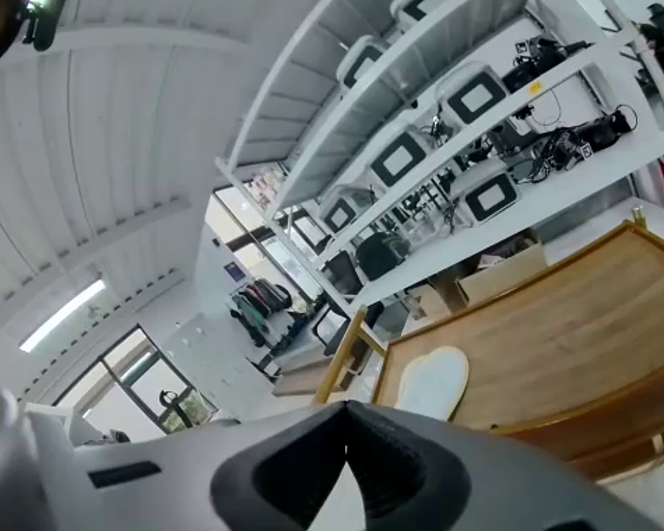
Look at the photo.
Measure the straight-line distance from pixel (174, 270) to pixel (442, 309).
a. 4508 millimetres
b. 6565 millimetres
a.
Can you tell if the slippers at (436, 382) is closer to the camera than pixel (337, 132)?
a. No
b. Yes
b.
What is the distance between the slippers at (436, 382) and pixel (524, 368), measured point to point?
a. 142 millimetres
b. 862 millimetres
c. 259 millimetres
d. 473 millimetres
a.
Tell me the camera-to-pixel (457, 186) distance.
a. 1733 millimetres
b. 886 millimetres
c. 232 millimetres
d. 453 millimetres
b.
